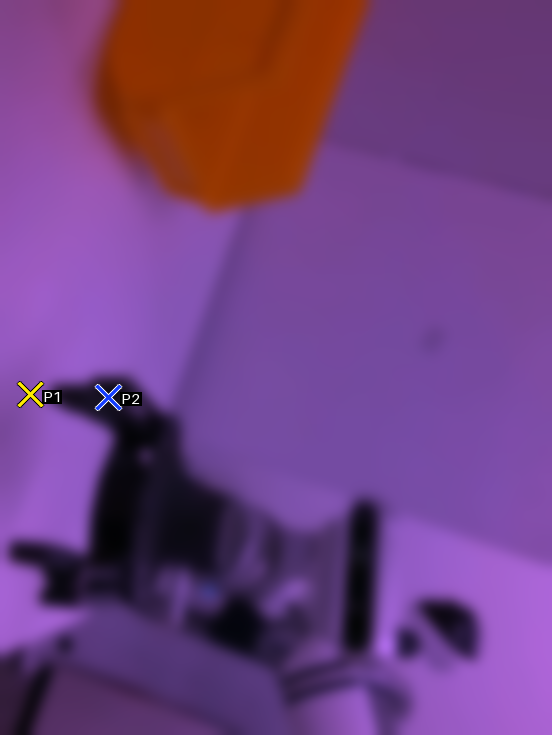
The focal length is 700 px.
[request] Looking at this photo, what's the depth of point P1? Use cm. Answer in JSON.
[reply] {"value_cm": 48.1}
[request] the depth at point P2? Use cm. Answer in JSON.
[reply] {"value_cm": 37.1}
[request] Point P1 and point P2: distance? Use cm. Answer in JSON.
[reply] {"value_cm": 13.5}
